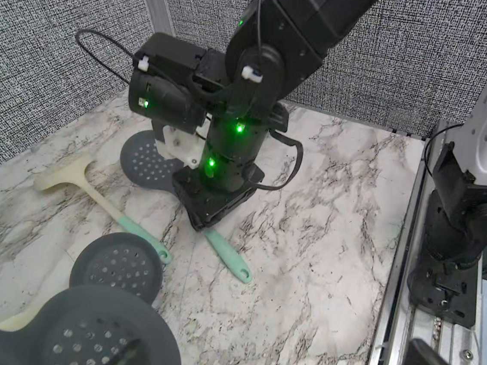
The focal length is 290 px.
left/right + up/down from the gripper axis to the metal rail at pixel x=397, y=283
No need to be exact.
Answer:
right by 16 centimeters, then down by 18 centimeters
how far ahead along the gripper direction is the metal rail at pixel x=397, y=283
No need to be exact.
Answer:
22 centimeters
